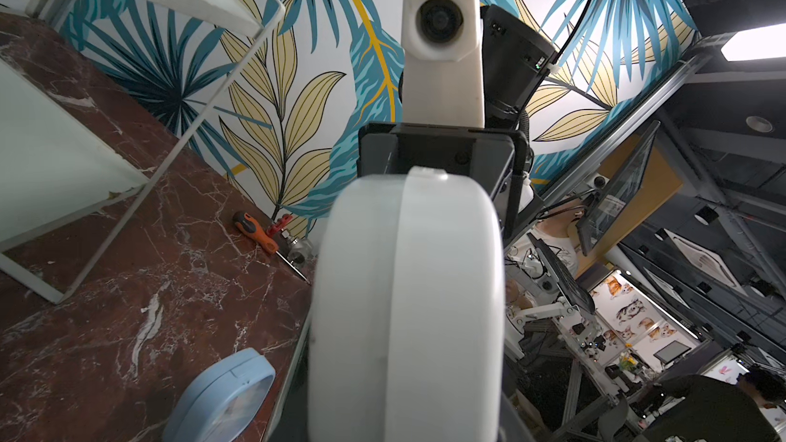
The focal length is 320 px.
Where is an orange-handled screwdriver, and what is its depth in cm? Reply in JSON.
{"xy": [245, 223], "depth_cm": 60.9}
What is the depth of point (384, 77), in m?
0.70
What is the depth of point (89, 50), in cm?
67.6
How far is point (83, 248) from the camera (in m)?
0.38
